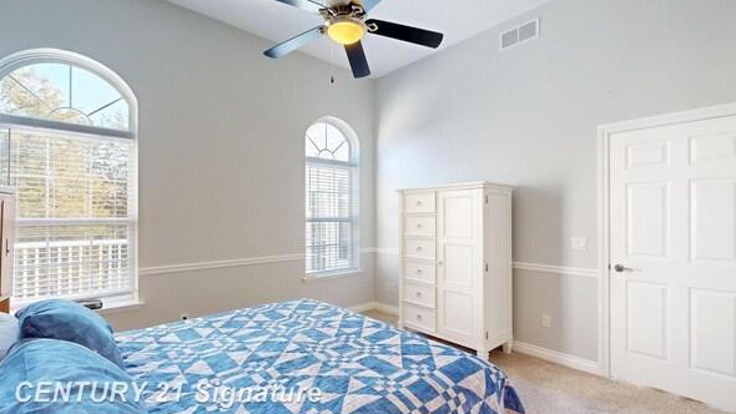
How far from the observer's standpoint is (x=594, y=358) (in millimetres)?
2777

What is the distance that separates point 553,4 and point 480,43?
73cm

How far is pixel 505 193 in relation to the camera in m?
3.25

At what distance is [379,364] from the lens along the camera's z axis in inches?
59.1

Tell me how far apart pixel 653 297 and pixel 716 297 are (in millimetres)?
351

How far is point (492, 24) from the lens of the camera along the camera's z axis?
346 centimetres

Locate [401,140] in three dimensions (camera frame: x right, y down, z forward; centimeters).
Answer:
(44, -87, 449)

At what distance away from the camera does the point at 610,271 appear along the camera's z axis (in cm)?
274

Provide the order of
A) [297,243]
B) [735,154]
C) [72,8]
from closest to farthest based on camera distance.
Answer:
1. [735,154]
2. [72,8]
3. [297,243]

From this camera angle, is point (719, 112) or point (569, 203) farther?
point (569, 203)

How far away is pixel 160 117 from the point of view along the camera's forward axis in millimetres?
3114

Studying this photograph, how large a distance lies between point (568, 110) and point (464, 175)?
1.17 metres

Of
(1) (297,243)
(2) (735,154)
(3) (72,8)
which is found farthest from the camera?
(1) (297,243)

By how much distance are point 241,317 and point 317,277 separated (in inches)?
76.4

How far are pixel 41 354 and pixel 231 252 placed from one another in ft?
8.10

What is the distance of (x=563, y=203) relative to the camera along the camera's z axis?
9.88 ft

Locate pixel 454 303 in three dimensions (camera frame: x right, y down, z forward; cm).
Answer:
(84, 93, 325)

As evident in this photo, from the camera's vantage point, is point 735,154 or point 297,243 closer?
point 735,154

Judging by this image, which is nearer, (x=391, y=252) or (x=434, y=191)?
(x=434, y=191)

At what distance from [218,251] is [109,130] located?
1.37 meters

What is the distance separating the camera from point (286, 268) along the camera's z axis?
392 cm

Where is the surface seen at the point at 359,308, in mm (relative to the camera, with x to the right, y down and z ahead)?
(-104, 1378, 4604)

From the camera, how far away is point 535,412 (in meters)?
2.25
